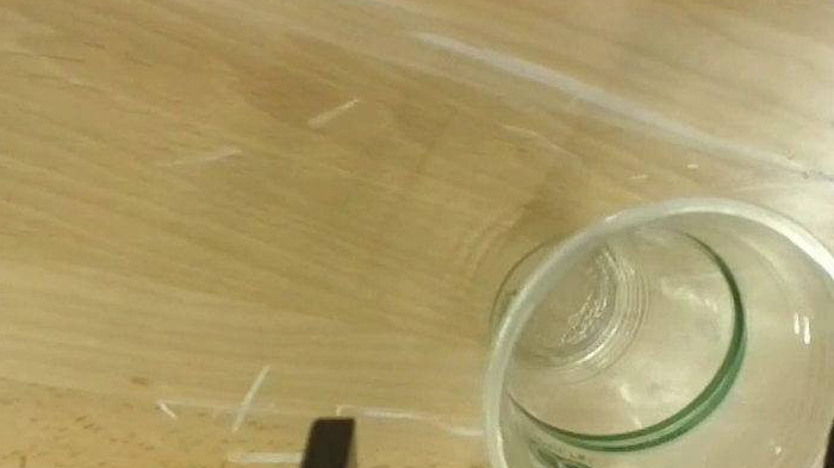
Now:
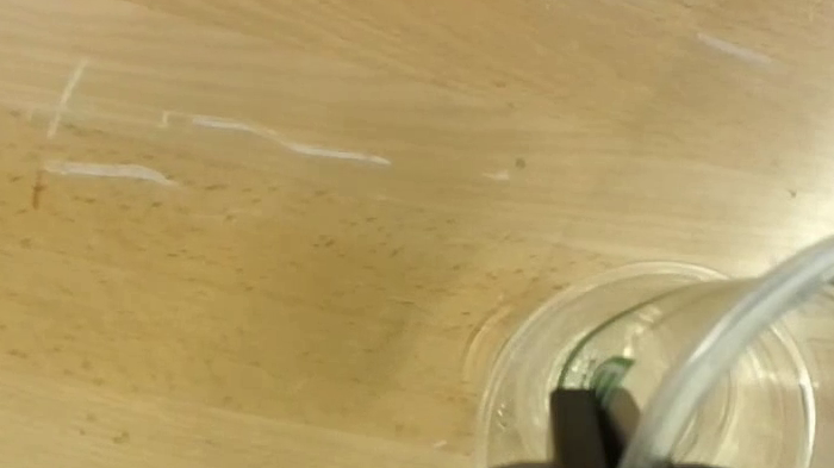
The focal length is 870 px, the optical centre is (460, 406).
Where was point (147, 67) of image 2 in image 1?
[323, 369]
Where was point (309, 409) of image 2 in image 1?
out of view
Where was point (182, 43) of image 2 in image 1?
[357, 347]
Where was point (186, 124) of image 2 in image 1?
[357, 416]
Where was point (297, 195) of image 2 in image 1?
out of view
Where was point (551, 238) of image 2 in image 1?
out of view
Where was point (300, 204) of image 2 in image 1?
out of view
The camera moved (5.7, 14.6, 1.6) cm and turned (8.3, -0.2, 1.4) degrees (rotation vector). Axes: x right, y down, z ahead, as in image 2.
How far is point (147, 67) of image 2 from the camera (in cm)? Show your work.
Same point in image 1: (323, 369)
Lens distortion: small
Without the rotation = (323, 369) rotated by (-8.3, 0.2, -1.4) degrees = (326, 499)
Disparity in y = 499 - 67 = 432 px
Pixels from centre = 499 - 406 = 93 px
Depth = (focal length * move down - pixels from centre * move ahead) / disparity = (870 * 14.6 - 93 * 1.6) / 432 = (12702 - 148.8) / 432 = 12553.2 / 432 = 29.1 cm
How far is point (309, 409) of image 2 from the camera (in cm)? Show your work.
Same point in image 1: out of view, so can't triangulate
Depth ≈ 32.4 cm
